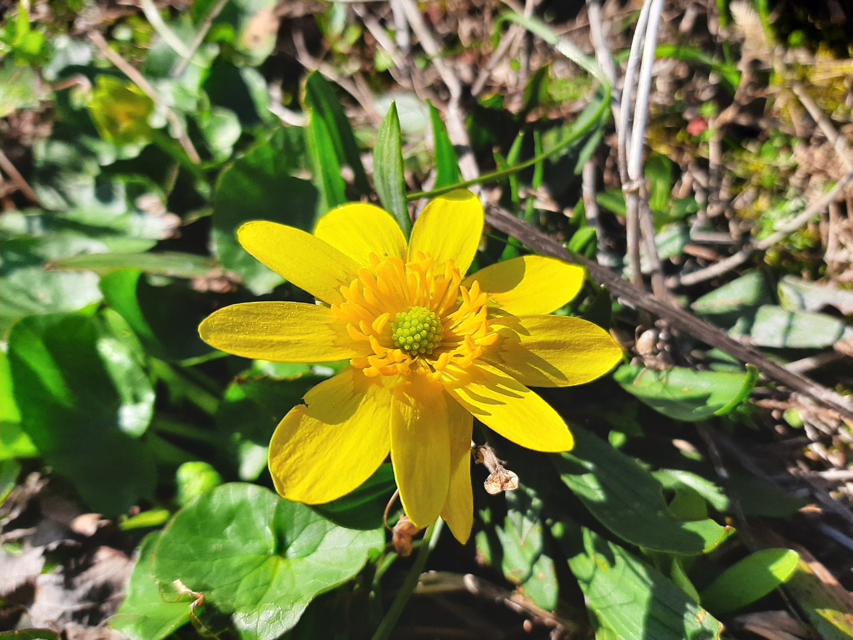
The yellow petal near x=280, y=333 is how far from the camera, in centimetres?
6.9
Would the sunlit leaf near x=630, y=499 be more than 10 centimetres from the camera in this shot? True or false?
False.
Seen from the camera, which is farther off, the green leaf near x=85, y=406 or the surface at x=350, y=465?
green leaf near x=85, y=406
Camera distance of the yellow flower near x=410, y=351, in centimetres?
7.4
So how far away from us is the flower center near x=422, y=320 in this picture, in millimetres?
74
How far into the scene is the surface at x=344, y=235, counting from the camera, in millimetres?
76
